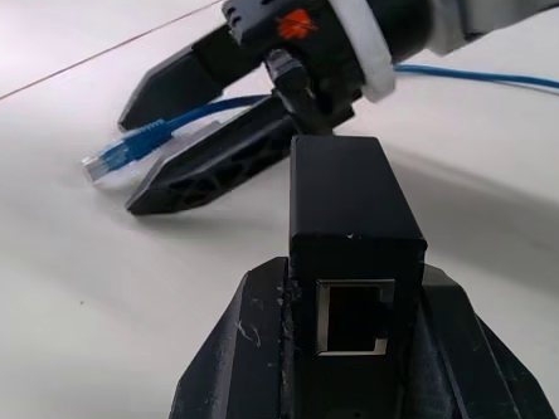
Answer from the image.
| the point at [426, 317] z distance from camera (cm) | 7 |
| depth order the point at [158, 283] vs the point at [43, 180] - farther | point at [43, 180] |
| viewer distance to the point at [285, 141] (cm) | 20 |
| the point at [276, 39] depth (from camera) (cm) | 19 |
